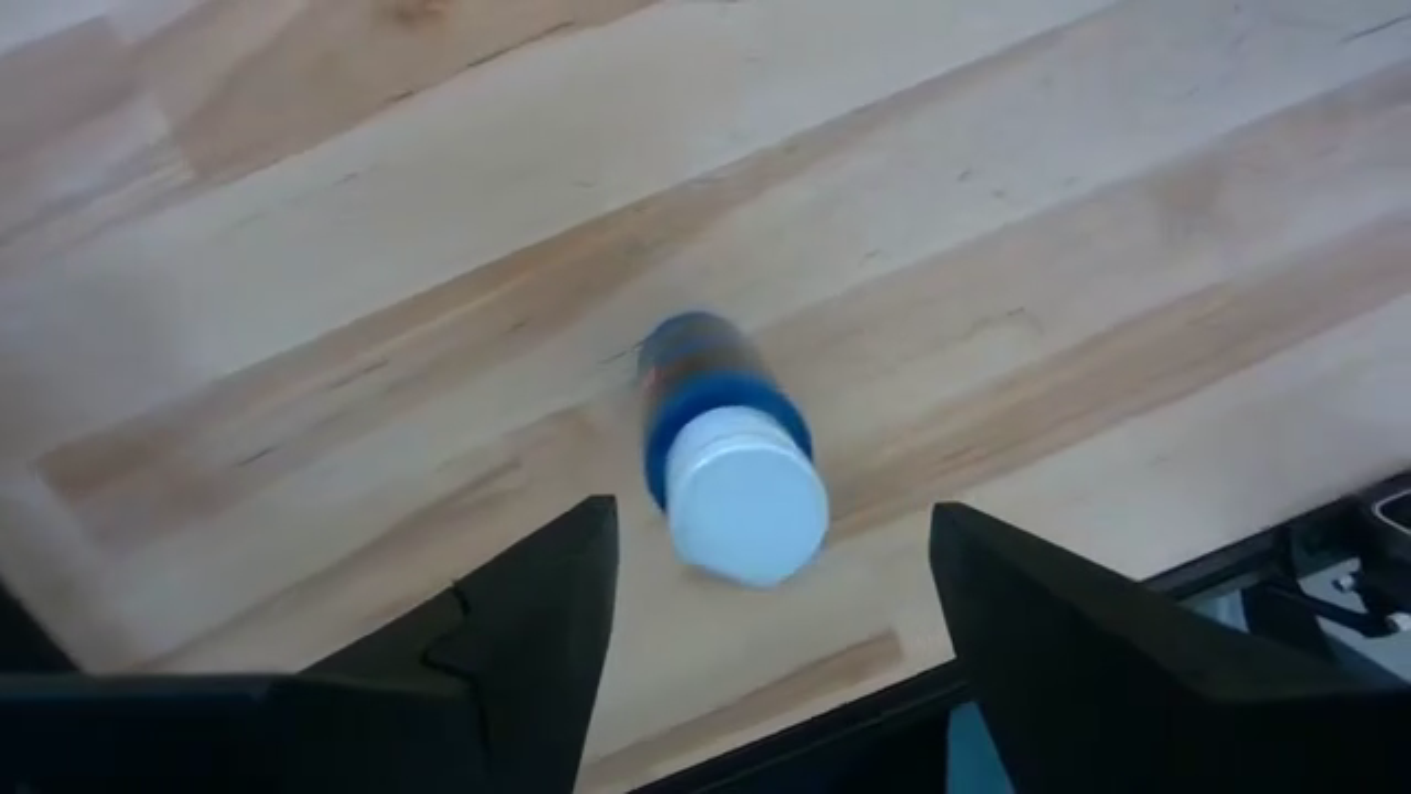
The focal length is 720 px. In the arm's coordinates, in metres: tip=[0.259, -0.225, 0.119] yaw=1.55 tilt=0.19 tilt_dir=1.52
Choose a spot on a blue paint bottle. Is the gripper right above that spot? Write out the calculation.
Blue paint bottle: pixel (711, 420)
Going straight down, the gripper lands at: (763, 500)
Offset right in the picture ≈ -0.005 m
Offset up in the picture ≈ 0.008 m
Picture right, in the arm's axes = (cos(yaw), sin(yaw)) = (cos(1.55), sin(1.55)) = (0.021, 1.000)
Picture up, in the arm's axes = (-sin(yaw), cos(yaw)) = (-1.000, 0.021)
Move = offset right * picture right + offset up * picture up = -0.005 * (0.021, 1.000) + 0.008 * (-1.000, 0.021) = (-0.008, -0.005) m
Target = tip + move = (0.259, -0.225) + (-0.008, -0.005) = (0.251, -0.230) m
Distance to move = sqrt((-0.008)^2 + (-0.005)^2) = 0.009 m
Lined up (within 0.02 m)? 0.009 < 0.02, so yes
